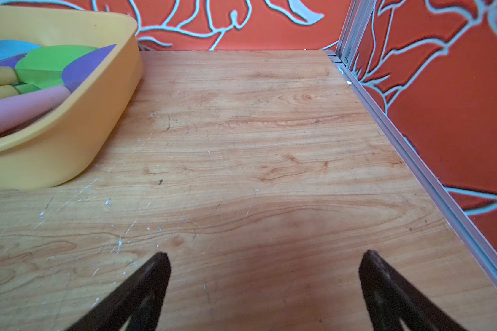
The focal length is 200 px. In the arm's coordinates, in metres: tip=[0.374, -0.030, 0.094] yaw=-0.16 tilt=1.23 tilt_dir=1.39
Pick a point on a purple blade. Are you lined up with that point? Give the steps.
Purple blade: at (85, 65)
Where the gripper would land, going straight down: (260, 296)
Offset right in the picture ≈ -0.224 m
Offset up in the picture ≈ 0.211 m
Picture right, in the arm's axes = (cos(yaw), sin(yaw)) = (cos(-0.16), sin(-0.16)) = (0.987, -0.159)
Picture up, in the arm's axes = (-sin(yaw), cos(yaw)) = (0.159, 0.987)
Move = offset right × picture right + offset up × picture up = -0.224 × (0.987, -0.159) + 0.211 × (0.159, 0.987) = (-0.188, 0.244) m
Target = tip + move = (0.374, -0.030) + (-0.188, 0.244) = (0.186, 0.214) m
Length of the move = √((-0.188)² + 0.244²) = 0.308 m
Lined up (within 0.02 m)? 0.308 ≥ 0.02, so no
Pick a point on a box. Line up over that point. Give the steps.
Box: at (64, 148)
Where the gripper would land, going straight down: (260, 296)
Offset right in the picture ≈ -0.175 m
Offset up in the picture ≈ 0.090 m
Picture right, in the arm's axes = (cos(yaw), sin(yaw)) = (cos(-0.16), sin(-0.16)) = (0.987, -0.159)
Picture up, in the arm's axes = (-sin(yaw), cos(yaw)) = (0.159, 0.987)
Move = offset right × picture right + offset up × picture up = -0.175 × (0.987, -0.159) + 0.090 × (0.159, 0.987) = (-0.158, 0.117) m
Target = tip + move = (0.374, -0.030) + (-0.158, 0.117) = (0.216, 0.087) m
Length of the move = √((-0.158)² + 0.117²) = 0.197 m
Lined up before the move (within 0.02 m)? 0.197 ≥ 0.02, so no
